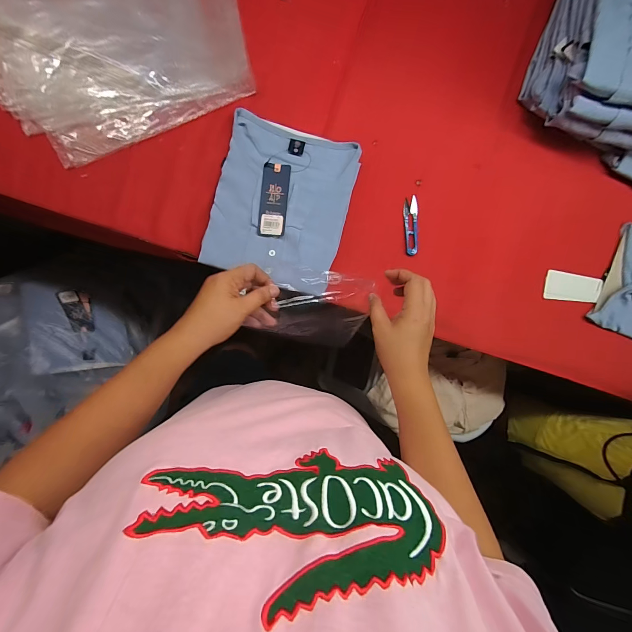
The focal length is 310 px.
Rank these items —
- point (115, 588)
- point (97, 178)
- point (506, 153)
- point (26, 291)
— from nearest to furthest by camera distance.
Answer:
point (115, 588) < point (97, 178) < point (506, 153) < point (26, 291)

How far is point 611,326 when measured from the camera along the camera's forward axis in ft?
2.04

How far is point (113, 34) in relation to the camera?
50.1 cm

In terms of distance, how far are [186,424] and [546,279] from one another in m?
0.67

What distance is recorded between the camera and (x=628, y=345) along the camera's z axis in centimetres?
62.1

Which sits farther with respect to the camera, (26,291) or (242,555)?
(26,291)

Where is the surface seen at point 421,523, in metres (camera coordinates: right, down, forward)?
(0.075, 0.147, 0.222)

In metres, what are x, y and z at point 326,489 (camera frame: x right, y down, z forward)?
(0.007, 0.126, 0.227)

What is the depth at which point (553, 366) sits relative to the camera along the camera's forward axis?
0.62m

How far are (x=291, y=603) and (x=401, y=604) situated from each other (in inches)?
2.36

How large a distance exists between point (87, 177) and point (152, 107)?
0.515 ft

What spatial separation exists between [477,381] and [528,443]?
235 millimetres

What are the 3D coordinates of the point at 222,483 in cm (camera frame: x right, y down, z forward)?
(-6.3, 11.3, 21.3)

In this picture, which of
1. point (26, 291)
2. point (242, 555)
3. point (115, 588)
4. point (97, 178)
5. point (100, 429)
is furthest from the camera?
point (26, 291)

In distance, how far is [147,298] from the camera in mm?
950

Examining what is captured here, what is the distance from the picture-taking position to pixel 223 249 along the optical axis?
50.5 centimetres

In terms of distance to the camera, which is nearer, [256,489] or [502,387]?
[256,489]

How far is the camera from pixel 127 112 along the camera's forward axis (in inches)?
19.95

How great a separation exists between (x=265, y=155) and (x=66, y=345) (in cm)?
64.5

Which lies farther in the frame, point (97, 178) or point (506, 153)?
point (506, 153)

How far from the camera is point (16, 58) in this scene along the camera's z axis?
0.48 m

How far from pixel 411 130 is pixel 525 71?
0.23 metres

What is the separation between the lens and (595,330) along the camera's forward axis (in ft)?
2.05
